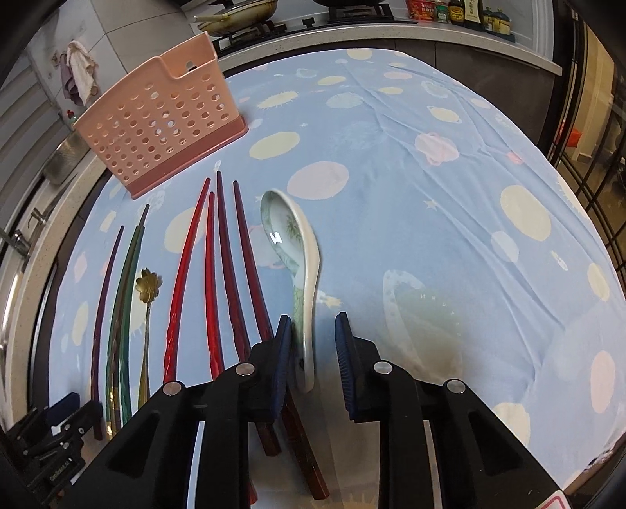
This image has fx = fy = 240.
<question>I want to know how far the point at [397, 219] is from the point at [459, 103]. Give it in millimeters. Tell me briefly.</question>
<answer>The distance of the point at [397, 219] from the point at [459, 103] is about 228 millimeters.</answer>
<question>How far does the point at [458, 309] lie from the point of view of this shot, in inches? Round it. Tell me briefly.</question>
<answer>Measured from the camera, the point at [458, 309] is 4 inches away.</answer>
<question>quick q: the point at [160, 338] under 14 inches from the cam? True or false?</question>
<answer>True</answer>
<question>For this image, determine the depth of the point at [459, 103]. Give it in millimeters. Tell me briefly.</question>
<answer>The point at [459, 103] lies at roughly 215 millimeters from the camera.</answer>
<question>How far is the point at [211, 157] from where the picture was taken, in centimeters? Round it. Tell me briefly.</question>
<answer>The point at [211, 157] appears at a camera distance of 24 centimeters.</answer>
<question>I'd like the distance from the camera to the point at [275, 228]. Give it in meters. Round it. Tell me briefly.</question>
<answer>From where the picture was taken, the point at [275, 228] is about 0.16 meters away.</answer>
